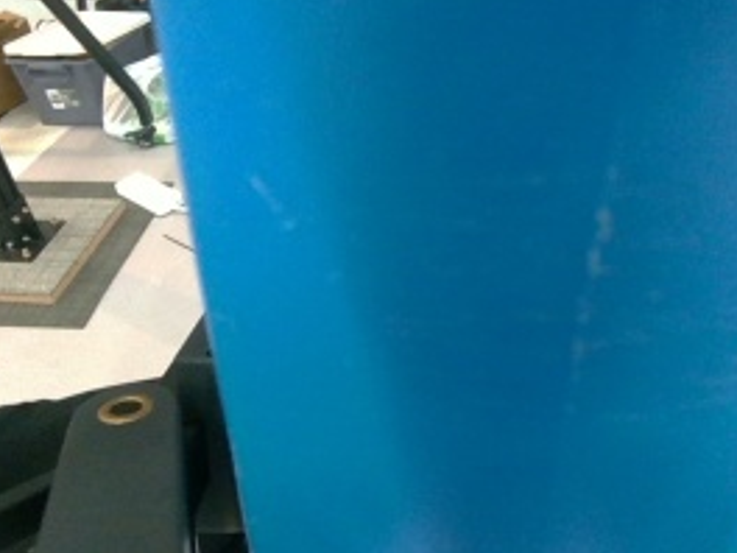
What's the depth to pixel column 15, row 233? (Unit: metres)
1.700
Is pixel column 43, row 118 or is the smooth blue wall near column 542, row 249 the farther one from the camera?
pixel column 43, row 118
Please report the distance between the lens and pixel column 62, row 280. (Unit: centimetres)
160.7
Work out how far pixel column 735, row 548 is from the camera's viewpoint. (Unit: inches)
2.5
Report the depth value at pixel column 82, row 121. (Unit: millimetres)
2442
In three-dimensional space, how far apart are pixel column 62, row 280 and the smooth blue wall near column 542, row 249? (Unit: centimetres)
176.6
